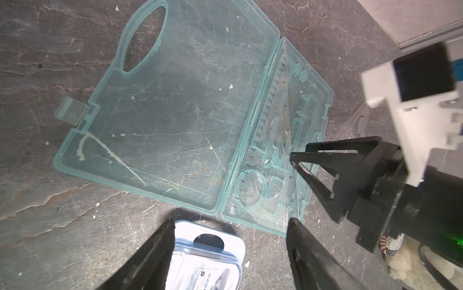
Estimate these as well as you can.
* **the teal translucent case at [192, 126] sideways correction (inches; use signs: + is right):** -1.8
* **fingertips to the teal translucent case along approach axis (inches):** 4.3
